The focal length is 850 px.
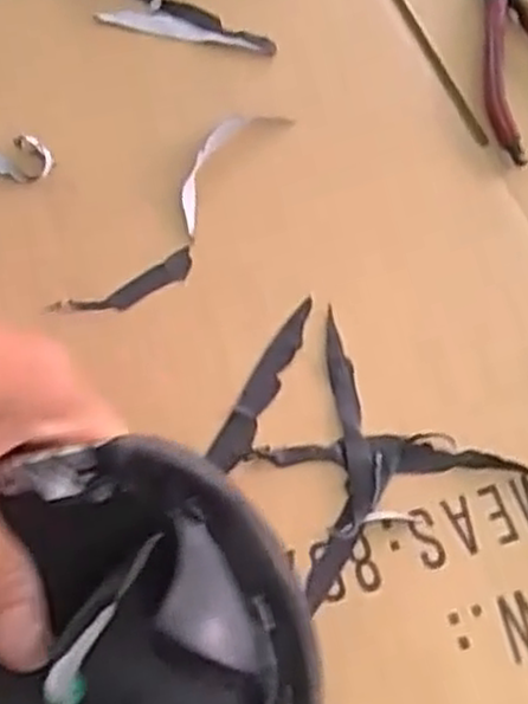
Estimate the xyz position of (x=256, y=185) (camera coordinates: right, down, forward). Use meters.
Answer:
(-0.003, -0.073, 0.364)

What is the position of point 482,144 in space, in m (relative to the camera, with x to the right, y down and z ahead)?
(0.102, -0.097, 0.388)

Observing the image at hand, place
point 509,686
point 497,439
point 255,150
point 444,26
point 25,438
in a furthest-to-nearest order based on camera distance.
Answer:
point 444,26 → point 255,150 → point 497,439 → point 509,686 → point 25,438

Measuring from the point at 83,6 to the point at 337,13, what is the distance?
0.13 metres

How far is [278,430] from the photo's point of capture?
0.32 metres

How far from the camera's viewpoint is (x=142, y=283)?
0.34 metres

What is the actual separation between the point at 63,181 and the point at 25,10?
0.10m

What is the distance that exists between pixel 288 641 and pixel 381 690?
5.0 centimetres

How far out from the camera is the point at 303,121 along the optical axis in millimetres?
385

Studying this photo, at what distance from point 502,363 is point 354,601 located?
0.11m

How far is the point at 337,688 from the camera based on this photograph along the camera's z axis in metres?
0.28

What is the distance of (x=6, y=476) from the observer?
0.789 ft

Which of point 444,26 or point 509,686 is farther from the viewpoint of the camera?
point 444,26

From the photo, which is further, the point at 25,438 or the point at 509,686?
the point at 509,686

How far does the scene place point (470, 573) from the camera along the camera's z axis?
0.30 m

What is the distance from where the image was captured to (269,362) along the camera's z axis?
33.1 cm

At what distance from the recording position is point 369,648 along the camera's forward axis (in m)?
0.29

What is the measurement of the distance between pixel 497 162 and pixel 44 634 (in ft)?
0.88

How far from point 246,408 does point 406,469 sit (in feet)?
0.20

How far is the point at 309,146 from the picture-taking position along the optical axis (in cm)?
38.0

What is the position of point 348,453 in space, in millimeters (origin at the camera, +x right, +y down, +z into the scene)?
(30, 34, 317)

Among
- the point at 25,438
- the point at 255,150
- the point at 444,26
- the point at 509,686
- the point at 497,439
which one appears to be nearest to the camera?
the point at 25,438

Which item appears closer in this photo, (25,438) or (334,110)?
(25,438)
